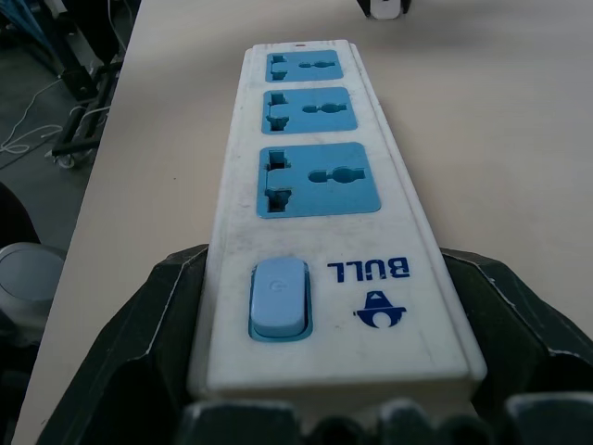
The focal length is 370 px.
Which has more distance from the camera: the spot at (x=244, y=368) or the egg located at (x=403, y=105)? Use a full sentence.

I can't find the egg in this picture.

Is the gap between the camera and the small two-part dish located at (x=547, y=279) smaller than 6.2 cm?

I can't answer that: there isn't a small two-part dish in the photo.

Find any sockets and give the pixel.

(x=318, y=179)

